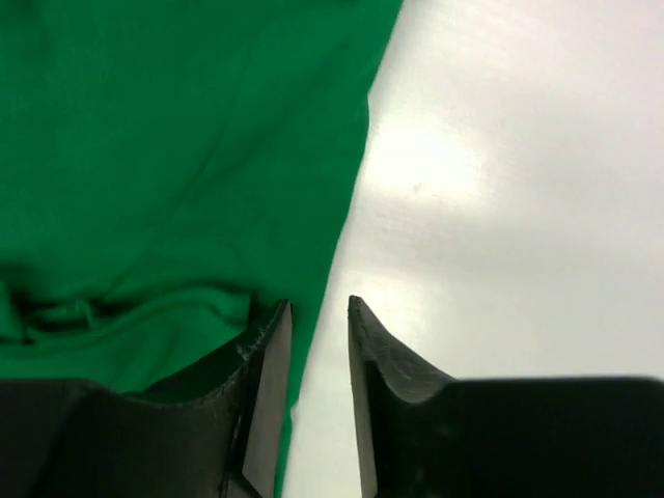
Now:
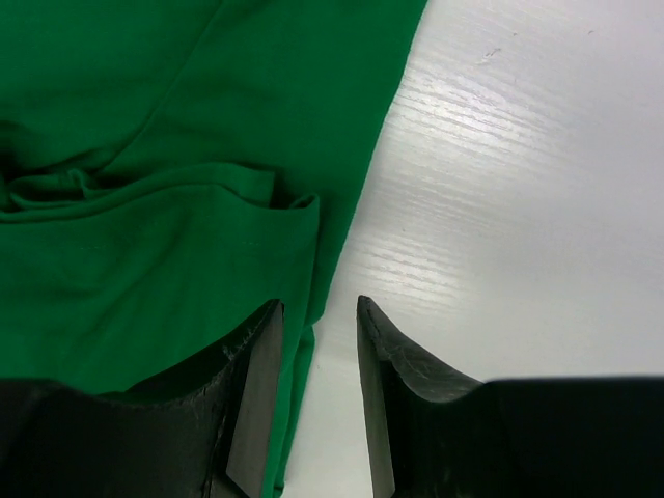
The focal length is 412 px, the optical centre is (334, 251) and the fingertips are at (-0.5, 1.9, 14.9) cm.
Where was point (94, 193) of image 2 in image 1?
[99, 322]
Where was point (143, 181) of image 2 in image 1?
[140, 307]
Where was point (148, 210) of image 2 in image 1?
[142, 331]
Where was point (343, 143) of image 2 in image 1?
[305, 263]
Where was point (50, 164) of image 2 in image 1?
[58, 298]
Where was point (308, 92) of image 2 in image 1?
[273, 227]
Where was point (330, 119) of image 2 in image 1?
[293, 246]
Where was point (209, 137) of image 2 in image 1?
[192, 268]
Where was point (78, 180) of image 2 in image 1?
[83, 309]
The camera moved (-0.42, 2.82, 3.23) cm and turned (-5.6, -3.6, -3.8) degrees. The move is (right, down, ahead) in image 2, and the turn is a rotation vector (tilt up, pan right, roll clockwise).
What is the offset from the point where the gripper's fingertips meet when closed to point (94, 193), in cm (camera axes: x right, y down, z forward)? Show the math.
Match in image 1: (99, 322)
Lens distortion: small
With the camera's turn undone = (99, 322) rotated by (5.6, 3.6, 3.8) degrees = (132, 265)
Shift in y = 265 - 193 = 72 px
Pixels from centre = 265 - 251 = 14 px
Depth = (focal length * move down - pixels from centre * move ahead) / shift = (412 * 2.82 - 14 * 3.23) / 72 = (1161.84 - 45.22) / 72 = 1116.62 / 72 = 15.5 cm
Right of the camera = (x - centre x) * depth / focal length = (94 - 334) * 15.5 / 412 = -9.0 cm
Down from the camera = (y - centre y) * depth / focal length = (193 - 251) * 15.5 / 412 = -2.2 cm
Offset = (right, down, depth) - fingertips = (-9.0, -2.2, 15.5) - (-0.5, 1.9, 14.9) = (-8.5, -4.1, 0.6) cm
Is that point where the fingertips would close? no
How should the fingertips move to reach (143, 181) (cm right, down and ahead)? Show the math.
Match in image 1: (140, 307)
Lens distortion: small
With the camera's turn undone = (140, 307) rotated by (5.6, 3.6, 3.8) degrees = (170, 254)
Shift in y = 254 - 181 = 73 px
Pixels from centre = 254 - 251 = 3 px
Depth = (focal length * move down - pixels from centre * move ahead) / shift = (412 * 2.82 - 3 * 3.23) / 73 = (1161.84 - 9.69) / 73 = 1152.15 / 73 = 15.8 cm
Right of the camera = (x - centre x) * depth / focal length = (143 - 334) * 15.8 / 412 = -7.3 cm
Down from the camera = (y - centre y) * depth / focal length = (181 - 251) * 15.8 / 412 = -2.7 cm
Offset = (right, down, depth) - fingertips = (-7.3, -2.7, 15.8) - (-0.5, 1.9, 14.9) = (-6.8, -4.6, 0.9) cm
Is that point where the fingertips would close? no
